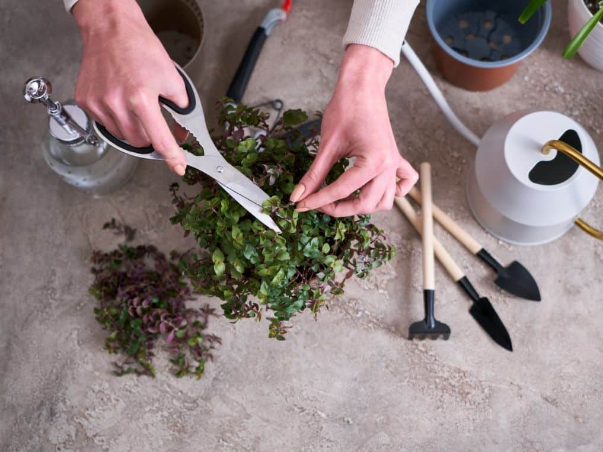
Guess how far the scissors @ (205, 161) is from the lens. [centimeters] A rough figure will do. Approximately 75 cm.
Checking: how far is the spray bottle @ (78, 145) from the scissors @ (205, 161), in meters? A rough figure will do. About 0.27 m.
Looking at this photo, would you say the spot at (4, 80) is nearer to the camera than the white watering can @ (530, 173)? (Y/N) N
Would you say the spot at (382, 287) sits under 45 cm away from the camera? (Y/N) N
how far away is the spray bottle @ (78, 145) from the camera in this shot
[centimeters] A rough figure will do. It's about 95 cm away.
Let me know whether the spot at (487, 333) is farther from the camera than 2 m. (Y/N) N
